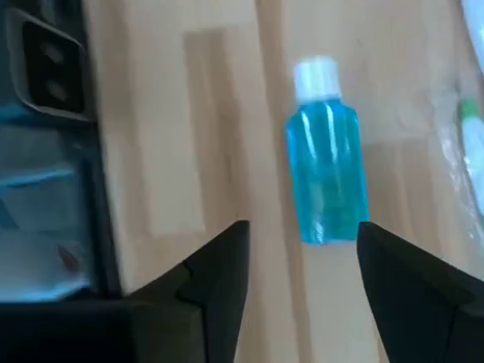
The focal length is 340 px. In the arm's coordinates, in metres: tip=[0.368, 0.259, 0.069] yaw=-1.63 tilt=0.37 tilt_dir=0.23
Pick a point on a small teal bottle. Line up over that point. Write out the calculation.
Small teal bottle: pixel (326, 161)
Spot straight below the gripper: (306, 214)
Error right in the image ≈ 0.009 m
Error up in the image ≈ 0.027 m
Image right, in the arm's axes = (cos(yaw), sin(yaw)) = (cos(-1.63), sin(-1.63)) = (-0.059, -0.998)
Image up, in the arm's axes = (-sin(yaw), cos(yaw)) = (0.998, -0.059)
Move = error right × image right + error up × image up = 0.009 × (-0.059, -0.998) + 0.027 × (0.998, -0.059) = (0.026, -0.011) m
Target = tip + move = (0.368, 0.259) + (0.026, -0.011) = (0.394, 0.248) m
Distance to move = √(0.026² + (-0.011)²) = 0.028 m
Lined up to begin with (within 0.02 m)? 0.028 ≥ 0.02, so no
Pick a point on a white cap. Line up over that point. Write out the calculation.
White cap: pixel (315, 71)
Spot straight below the gripper: (306, 214)
Error right in the image ≈ 0.004 m
Error up in the image ≈ 0.069 m
Image right, in the arm's axes = (cos(yaw), sin(yaw)) = (cos(-1.63), sin(-1.63)) = (-0.059, -0.998)
Image up, in the arm's axes = (-sin(yaw), cos(yaw)) = (0.998, -0.059)
Move = error right × image right + error up × image up = 0.004 × (-0.059, -0.998) + 0.069 × (0.998, -0.059) = (0.069, -0.008) m
Target = tip + move = (0.368, 0.259) + (0.069, -0.008) = (0.437, 0.251) m
Distance to move = √(0.069² + (-0.008)²) = 0.069 m
Lined up to begin with (within 0.02 m)? 0.069 ≥ 0.02, so no
